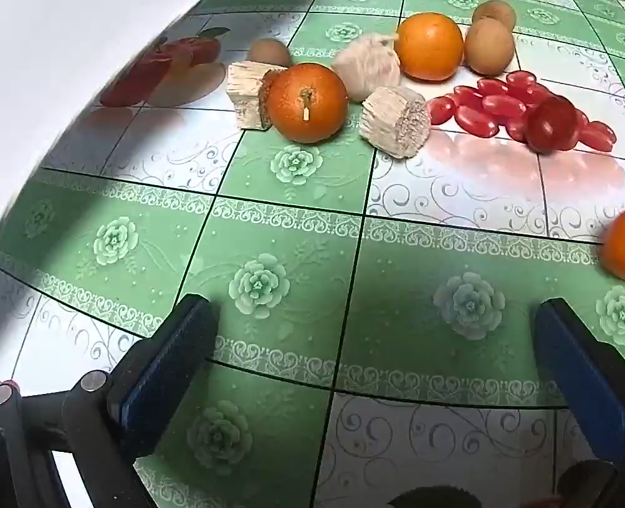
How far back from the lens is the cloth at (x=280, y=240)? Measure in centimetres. It's about 13.3 cm away.
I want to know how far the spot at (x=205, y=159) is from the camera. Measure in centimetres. About 15.5 cm from the camera.
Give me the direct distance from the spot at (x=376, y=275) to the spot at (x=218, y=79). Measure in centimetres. I'd say 13.3 cm.
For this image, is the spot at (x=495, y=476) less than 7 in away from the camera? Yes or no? yes
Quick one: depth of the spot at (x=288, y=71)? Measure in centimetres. Its depth is about 13.3 cm.
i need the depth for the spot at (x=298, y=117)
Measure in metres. About 0.133 m.
